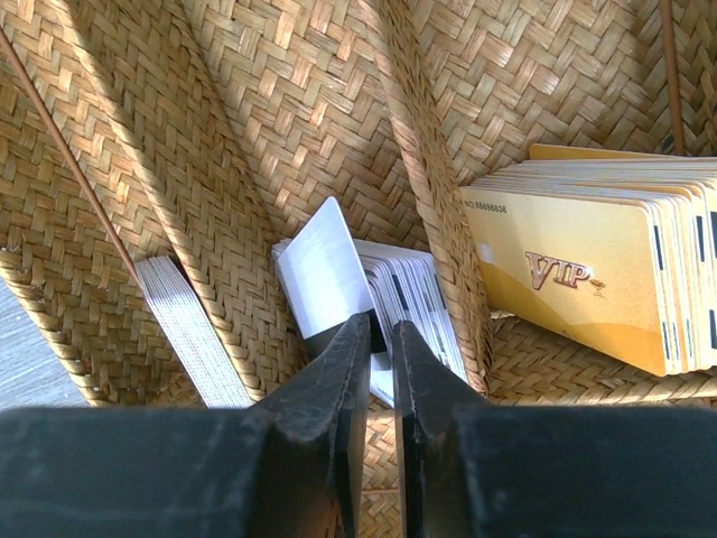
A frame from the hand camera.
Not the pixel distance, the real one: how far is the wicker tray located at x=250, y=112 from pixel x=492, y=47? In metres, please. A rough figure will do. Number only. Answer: 0.10
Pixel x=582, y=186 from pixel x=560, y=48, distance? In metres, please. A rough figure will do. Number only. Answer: 0.06
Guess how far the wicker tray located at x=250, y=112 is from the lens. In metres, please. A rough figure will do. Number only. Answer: 0.20
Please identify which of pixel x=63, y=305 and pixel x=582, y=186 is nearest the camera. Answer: pixel x=582, y=186
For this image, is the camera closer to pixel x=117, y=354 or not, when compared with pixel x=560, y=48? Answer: No.
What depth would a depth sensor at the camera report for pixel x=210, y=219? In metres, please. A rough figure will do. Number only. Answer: 0.18
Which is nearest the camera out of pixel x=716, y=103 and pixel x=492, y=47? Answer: pixel x=716, y=103
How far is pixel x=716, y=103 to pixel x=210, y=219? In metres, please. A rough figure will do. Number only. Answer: 0.17
